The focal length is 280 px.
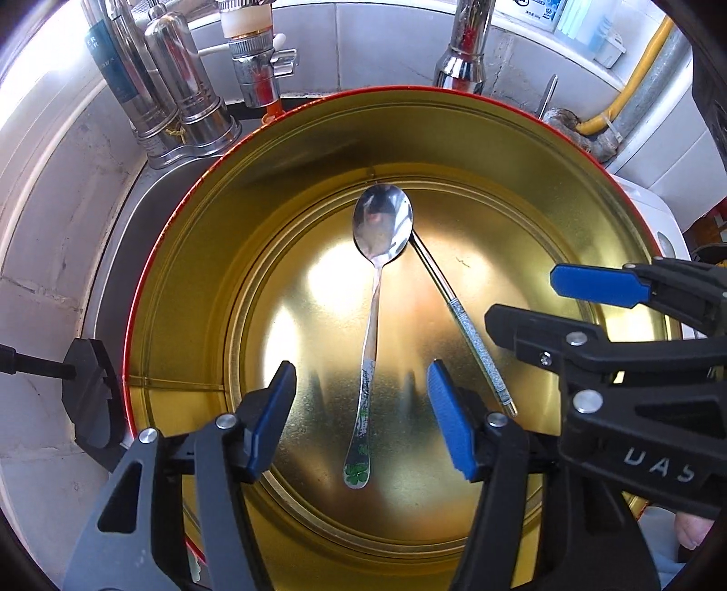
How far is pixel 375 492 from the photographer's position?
130 millimetres

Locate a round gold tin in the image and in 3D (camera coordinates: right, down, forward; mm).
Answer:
[181, 282], at (-81, -7, 108)

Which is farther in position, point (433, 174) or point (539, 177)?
point (433, 174)

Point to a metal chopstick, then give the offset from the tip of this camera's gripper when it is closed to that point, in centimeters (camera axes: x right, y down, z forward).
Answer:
(459,318), offset (6.0, -2.2, 3.0)

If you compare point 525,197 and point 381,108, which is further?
point 525,197

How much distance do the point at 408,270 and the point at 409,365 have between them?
0.058 meters

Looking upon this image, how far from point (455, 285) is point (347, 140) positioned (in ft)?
0.367

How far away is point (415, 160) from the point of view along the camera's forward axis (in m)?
0.178

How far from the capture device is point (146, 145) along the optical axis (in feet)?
0.768

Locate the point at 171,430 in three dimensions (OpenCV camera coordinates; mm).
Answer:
(-79, 56, 87)

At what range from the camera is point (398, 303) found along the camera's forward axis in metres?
0.165

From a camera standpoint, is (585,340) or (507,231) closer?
(585,340)

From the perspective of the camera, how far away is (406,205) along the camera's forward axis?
0.158m

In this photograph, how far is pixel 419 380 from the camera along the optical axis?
151mm

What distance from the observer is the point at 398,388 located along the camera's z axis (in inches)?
5.90

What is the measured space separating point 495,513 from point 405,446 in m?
0.104

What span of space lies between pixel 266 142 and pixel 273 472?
17.7 cm

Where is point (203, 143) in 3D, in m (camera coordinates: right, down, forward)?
(-0.187, -0.183, 0.256)

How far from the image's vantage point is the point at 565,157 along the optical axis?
0.121 m

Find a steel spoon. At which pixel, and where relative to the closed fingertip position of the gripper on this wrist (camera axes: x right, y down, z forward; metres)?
(374,299), offset (0.009, -0.034, 0.035)
